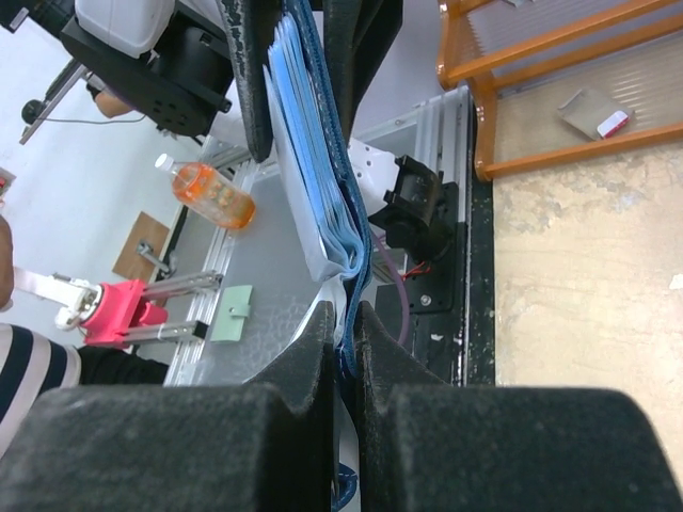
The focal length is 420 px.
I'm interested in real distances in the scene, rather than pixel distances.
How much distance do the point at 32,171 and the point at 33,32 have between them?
80.5 centimetres

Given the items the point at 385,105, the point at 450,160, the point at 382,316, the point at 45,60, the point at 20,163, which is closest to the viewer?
the point at 382,316

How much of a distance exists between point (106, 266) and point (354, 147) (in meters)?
2.485

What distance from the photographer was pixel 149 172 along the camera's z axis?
279.0 cm

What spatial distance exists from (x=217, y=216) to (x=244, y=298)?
0.194 meters

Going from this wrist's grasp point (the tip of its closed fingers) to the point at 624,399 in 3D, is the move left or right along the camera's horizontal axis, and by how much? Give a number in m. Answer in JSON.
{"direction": "right", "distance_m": 0.024}

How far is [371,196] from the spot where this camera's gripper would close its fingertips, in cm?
31.5

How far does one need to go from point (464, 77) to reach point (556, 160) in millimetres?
156

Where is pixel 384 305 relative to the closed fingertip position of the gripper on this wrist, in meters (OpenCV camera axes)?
(0.051, 0.045, 0.435)

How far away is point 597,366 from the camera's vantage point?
0.406 m

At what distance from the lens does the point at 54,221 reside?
227.9 centimetres

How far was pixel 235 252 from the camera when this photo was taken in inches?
34.22

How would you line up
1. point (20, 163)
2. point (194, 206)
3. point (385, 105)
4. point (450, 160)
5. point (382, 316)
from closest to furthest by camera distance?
1. point (382, 316)
2. point (450, 160)
3. point (385, 105)
4. point (194, 206)
5. point (20, 163)

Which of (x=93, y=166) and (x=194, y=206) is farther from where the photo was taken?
(x=93, y=166)

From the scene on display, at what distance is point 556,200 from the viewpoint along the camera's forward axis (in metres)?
0.512

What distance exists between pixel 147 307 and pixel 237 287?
30.3 cm

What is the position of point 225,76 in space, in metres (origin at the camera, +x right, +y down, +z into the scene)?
(-0.115, -0.174, 0.391)

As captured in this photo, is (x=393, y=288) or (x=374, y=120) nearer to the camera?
(x=393, y=288)

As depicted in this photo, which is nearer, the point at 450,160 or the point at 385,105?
the point at 450,160

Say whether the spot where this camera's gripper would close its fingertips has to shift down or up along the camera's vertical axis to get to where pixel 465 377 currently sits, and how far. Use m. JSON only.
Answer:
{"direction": "down", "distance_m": 0.117}

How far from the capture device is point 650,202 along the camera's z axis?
44.6cm

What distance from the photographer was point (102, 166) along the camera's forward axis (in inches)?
99.82

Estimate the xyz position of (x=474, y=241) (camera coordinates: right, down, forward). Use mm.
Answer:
(167, -27, 557)

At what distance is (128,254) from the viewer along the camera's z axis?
2592mm

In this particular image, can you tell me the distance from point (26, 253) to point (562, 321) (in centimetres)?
255.9

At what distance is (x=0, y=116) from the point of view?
2.145m

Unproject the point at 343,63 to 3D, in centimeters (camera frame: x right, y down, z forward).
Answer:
(-0.2, -6.5, 13.7)
